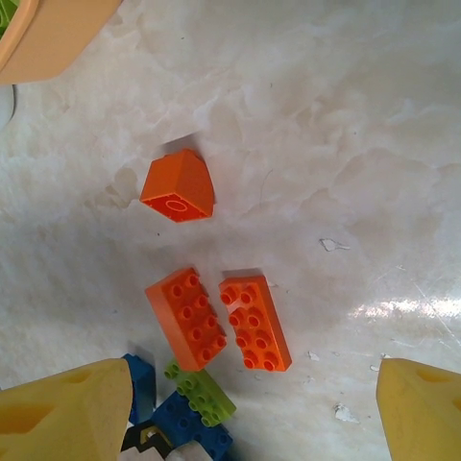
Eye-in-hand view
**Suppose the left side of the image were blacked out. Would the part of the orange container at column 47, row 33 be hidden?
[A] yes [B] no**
A

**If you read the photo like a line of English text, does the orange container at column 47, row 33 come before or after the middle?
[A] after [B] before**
B

